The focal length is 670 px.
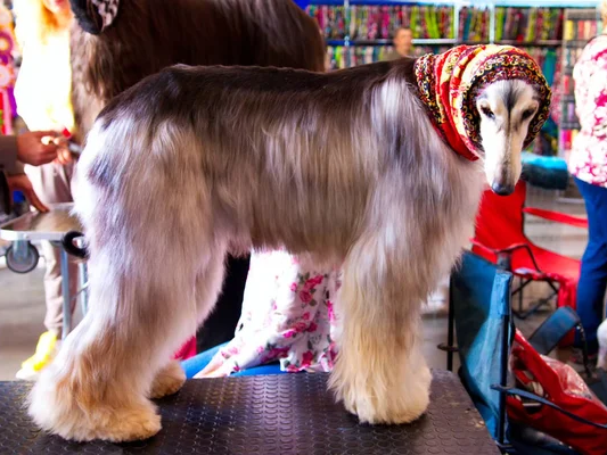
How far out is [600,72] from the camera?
2503 mm

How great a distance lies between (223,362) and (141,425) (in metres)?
0.58

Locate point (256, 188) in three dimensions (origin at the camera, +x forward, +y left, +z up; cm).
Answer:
(110, 8, 6)

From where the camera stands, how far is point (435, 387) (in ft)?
4.67

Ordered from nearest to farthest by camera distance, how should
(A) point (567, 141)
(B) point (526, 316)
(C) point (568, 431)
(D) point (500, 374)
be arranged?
(D) point (500, 374) < (C) point (568, 431) < (B) point (526, 316) < (A) point (567, 141)

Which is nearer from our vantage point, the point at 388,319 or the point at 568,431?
the point at 388,319

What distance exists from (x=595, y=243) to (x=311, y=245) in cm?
212

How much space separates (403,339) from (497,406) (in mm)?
494

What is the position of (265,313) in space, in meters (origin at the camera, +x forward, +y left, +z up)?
(1.59, 0.09, -0.20)

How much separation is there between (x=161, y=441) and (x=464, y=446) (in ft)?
1.76

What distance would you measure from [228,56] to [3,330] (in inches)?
108

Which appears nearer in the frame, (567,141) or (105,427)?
(105,427)

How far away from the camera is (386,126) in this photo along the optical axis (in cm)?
107

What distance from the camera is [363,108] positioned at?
1082 mm

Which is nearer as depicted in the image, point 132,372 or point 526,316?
point 132,372

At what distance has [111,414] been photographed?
113 cm

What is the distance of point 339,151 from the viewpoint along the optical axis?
1.08 metres

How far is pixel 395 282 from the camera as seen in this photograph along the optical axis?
1090 mm

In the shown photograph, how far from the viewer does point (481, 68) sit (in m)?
0.95

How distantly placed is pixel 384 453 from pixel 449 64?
0.65 m

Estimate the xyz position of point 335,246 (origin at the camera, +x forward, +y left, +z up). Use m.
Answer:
(1.15, -0.05, -0.03)

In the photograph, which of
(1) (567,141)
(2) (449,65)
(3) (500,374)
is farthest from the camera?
(1) (567,141)

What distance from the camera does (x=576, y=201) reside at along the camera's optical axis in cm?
592
